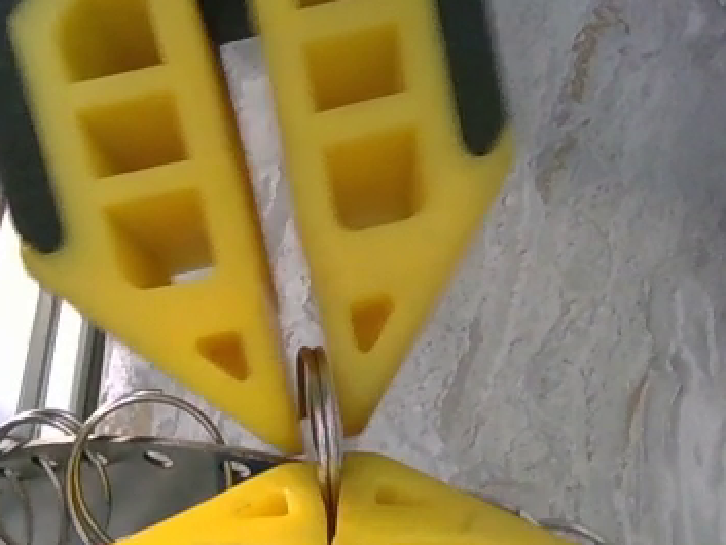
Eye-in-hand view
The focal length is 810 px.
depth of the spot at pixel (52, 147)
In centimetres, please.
8.6cm.
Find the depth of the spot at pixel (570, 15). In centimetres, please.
36.4cm.
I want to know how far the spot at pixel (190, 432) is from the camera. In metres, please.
0.271m.
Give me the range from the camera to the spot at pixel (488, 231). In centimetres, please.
30.9cm.
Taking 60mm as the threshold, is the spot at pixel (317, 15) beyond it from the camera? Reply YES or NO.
YES.
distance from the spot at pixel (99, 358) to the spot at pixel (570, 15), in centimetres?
25.3cm.
